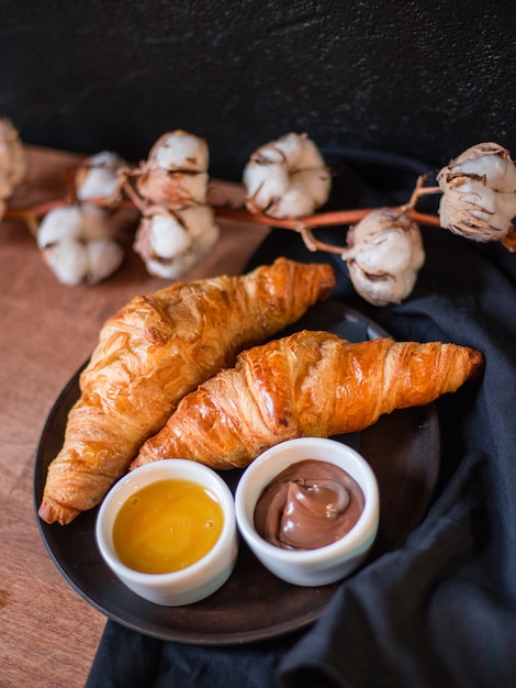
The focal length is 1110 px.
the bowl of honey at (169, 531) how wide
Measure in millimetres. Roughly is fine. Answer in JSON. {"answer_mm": 70}
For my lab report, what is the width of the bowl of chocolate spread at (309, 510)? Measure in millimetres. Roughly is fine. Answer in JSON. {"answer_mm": 69}
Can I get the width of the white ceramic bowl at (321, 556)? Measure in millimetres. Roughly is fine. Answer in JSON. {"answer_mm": 69}
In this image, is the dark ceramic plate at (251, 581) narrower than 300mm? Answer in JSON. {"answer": true}
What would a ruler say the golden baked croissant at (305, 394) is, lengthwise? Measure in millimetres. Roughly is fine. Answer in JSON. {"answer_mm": 187}
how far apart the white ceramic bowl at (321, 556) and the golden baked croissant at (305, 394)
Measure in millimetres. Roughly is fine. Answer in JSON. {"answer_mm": 92}
